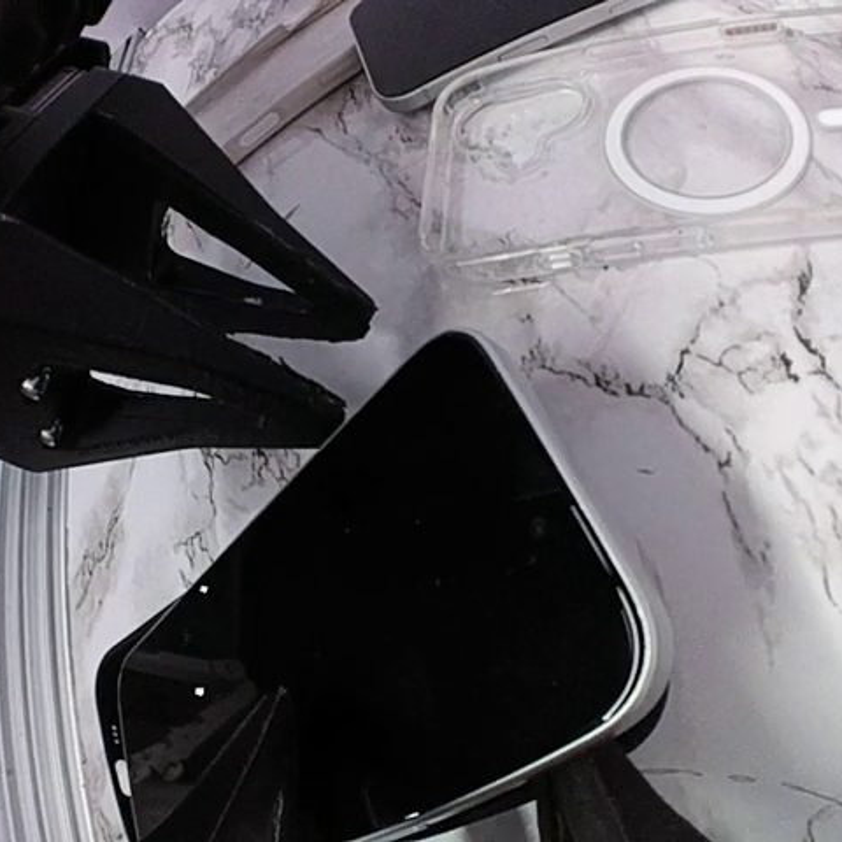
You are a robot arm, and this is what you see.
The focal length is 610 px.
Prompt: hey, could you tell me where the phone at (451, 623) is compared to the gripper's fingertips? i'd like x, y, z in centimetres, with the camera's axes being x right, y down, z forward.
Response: (0.5, -1.7, 0.3)

